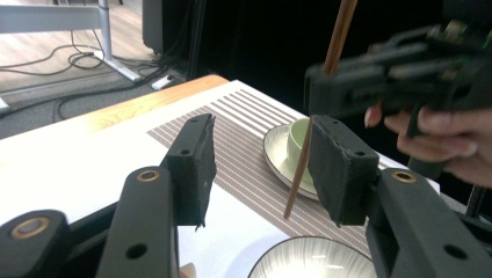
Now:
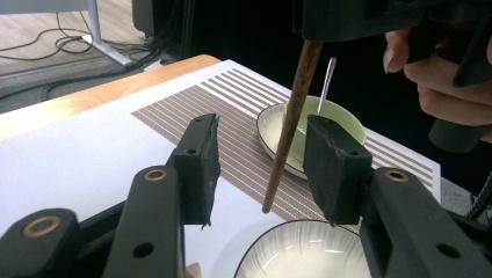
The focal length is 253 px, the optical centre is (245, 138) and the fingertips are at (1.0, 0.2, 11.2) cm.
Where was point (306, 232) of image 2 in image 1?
[310, 248]
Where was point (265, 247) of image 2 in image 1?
[271, 261]
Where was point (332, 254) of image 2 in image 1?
[334, 269]
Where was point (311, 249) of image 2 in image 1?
[314, 264]
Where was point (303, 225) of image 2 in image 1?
[307, 241]
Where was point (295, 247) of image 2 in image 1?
[299, 262]
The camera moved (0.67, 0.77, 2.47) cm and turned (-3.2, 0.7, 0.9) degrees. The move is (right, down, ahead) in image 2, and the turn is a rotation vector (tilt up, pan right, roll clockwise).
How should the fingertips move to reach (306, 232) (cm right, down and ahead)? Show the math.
Match in image 1: (310, 248)
Lens distortion: small
Without the rotation = (310, 248) rotated by (3.2, -0.7, -0.9) degrees = (307, 230)
Parallax in y = 230 − 232 = -2 px, too small to triangulate
Estimated depth ≈ 26.0 cm
Right of the camera = (x − centre x) × depth / focal length = (306 − 245) × 26.0 / 253 = 6.3 cm
Down from the camera = (y − centre y) × depth / focal length = (232 − 138) × 26.0 / 253 = 9.7 cm
Offset = (right, down, depth) − fingertips = (6.3, 9.7, 26.0) − (1.0, 0.2, 11.2) = (5.3, 9.5, 14.8) cm
Would the fingertips close on that exact spot? no
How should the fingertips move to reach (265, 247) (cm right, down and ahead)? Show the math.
Match in image 1: (271, 261)
Lens distortion: small
Without the rotation = (271, 261) rotated by (3.2, -0.7, -0.9) degrees = (269, 243)
Parallax in x = 269 − 265 = 4 px, too small to triangulate
Estimated depth ≈ 23.6 cm
Right of the camera = (x − centre x) × depth / focal length = (265 − 245) × 23.6 / 253 = 1.9 cm
Down from the camera = (y − centre y) × depth / focal length = (247 − 138) × 23.6 / 253 = 10.2 cm
Offset = (right, down, depth) − fingertips = (1.9, 10.2, 23.6) − (1.0, 0.2, 11.2) = (0.9, 10.0, 12.4) cm
Would the fingertips close on that exact spot? no
